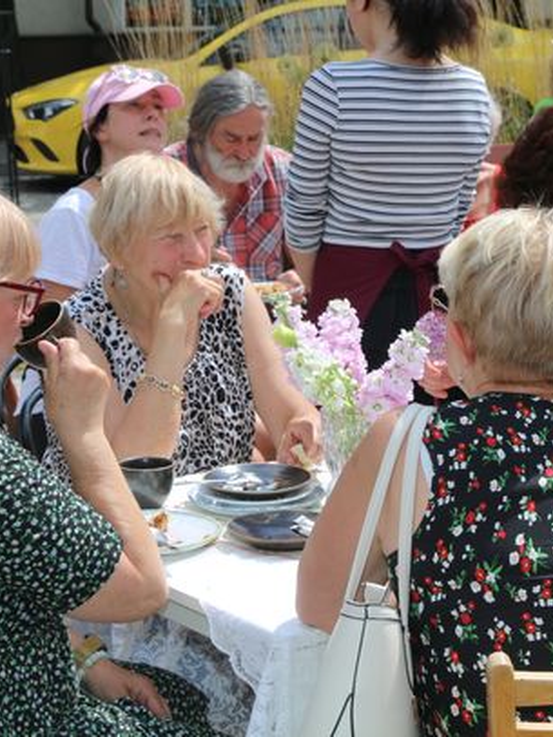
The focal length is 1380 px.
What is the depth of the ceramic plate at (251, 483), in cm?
297.5
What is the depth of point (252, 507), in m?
2.83
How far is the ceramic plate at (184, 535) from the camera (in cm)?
266.0
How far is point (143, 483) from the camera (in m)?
2.75
